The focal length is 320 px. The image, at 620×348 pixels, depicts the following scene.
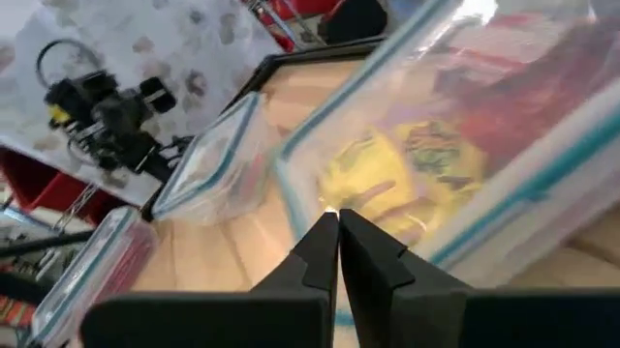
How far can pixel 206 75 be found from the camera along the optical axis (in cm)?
121.2

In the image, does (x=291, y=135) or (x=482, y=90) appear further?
(x=291, y=135)

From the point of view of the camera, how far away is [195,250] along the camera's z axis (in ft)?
1.507

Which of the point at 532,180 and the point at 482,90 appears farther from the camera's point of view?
the point at 482,90

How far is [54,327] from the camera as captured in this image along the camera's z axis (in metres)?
0.466

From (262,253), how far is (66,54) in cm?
109.8

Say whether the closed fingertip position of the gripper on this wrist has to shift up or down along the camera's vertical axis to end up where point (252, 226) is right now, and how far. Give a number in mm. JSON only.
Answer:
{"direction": "down", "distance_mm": 47}

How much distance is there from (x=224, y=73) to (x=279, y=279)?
1292 mm

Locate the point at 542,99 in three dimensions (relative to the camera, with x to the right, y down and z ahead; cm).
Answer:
(11.7, -3.7, 15.7)

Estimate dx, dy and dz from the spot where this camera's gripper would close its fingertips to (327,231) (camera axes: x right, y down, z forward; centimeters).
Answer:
(-0.5, -0.3, -2.3)

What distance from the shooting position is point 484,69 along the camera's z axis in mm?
189

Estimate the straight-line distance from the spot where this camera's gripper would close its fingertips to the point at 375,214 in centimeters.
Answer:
8.3

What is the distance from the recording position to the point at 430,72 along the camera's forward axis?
0.740 feet

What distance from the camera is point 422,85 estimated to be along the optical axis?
0.226 meters

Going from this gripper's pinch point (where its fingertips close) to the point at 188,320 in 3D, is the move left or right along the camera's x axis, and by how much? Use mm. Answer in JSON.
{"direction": "left", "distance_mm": 24}

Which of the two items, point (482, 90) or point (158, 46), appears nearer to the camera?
point (482, 90)

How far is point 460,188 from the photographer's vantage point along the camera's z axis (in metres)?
0.165

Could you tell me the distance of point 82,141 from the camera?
0.506 m

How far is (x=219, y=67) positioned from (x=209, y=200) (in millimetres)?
981

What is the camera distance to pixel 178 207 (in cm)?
40.0

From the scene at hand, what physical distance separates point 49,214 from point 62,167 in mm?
209

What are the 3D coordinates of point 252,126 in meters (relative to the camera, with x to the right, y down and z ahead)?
(-0.073, -0.061, 0.407)

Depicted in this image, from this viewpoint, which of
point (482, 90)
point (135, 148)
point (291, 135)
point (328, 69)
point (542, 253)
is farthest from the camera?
point (135, 148)

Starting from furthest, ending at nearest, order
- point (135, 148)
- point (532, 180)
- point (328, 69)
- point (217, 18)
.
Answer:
point (217, 18) → point (135, 148) → point (328, 69) → point (532, 180)

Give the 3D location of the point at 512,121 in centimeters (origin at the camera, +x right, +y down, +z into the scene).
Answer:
(10.6, -2.7, 16.3)

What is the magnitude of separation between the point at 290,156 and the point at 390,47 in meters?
0.116
